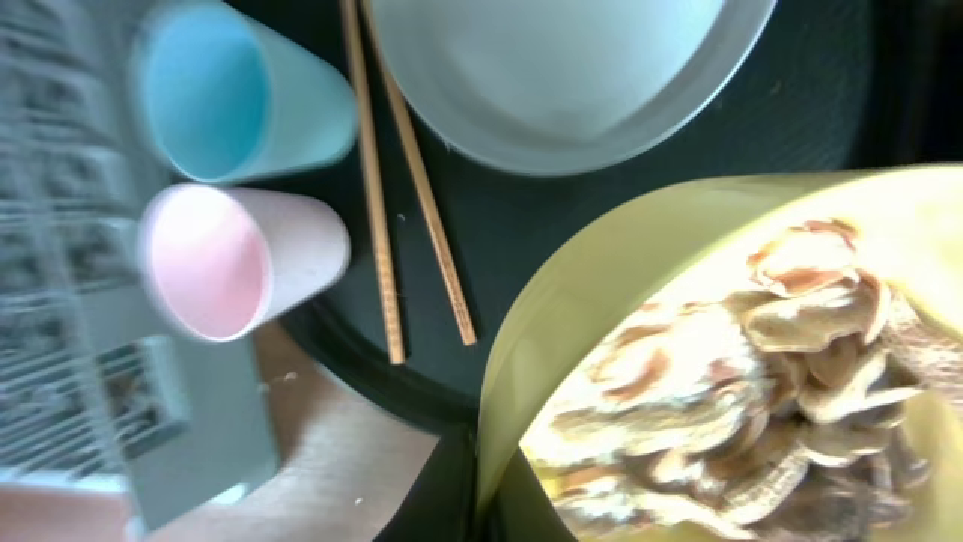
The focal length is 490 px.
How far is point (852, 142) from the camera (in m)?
0.208
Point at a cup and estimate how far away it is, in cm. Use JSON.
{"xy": [218, 283], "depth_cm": 25.5}
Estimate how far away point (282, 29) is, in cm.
28.5
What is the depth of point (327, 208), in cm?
28.3
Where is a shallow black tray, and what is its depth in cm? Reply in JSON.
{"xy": [817, 107], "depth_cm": 21.0}
